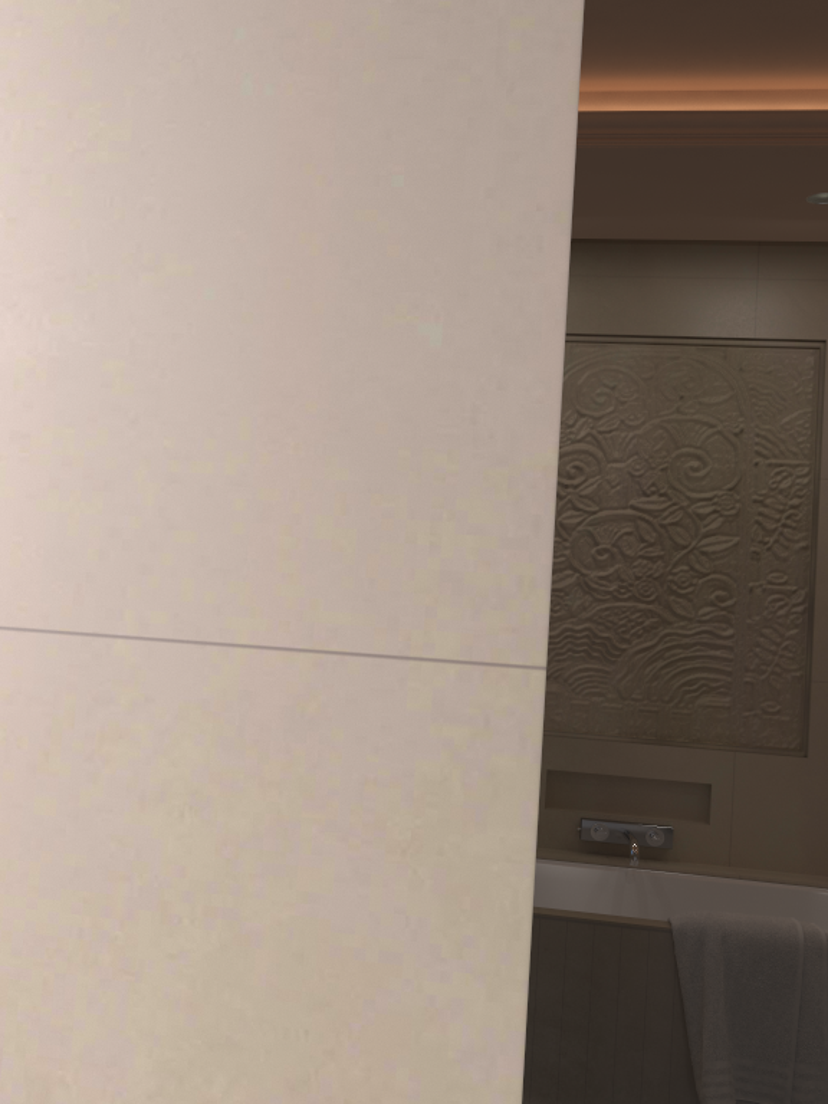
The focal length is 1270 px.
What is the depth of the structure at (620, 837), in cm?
394.7
